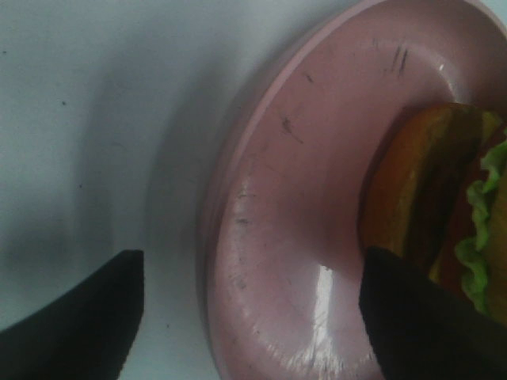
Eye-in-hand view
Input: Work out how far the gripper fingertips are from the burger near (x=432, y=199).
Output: 88 millimetres away.
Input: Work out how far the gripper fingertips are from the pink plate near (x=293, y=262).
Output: 38 millimetres away.
